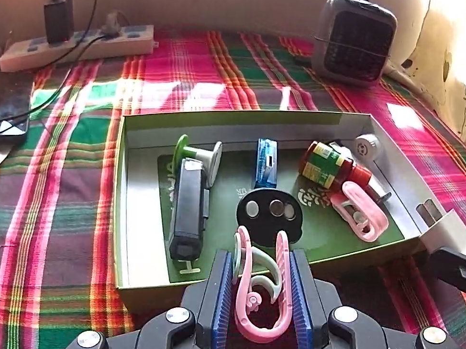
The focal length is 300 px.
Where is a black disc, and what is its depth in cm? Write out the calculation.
Pixel: (270, 214)
Endpoints: (236, 217), (303, 217)
Apparent size = 303 - 236 = 67 px
Physical size ~ 4.7 cm
Distance = focal length * physical size / apparent size = 300 * 4.7 / 67 = 21.0 cm
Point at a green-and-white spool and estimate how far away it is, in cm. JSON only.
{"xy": [197, 156], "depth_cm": 21.1}
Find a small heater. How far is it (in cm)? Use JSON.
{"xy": [356, 43], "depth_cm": 37.8}
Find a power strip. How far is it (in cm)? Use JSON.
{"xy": [128, 44], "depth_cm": 36.6}
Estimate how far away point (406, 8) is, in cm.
52.0
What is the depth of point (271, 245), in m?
0.19
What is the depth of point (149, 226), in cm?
19.1
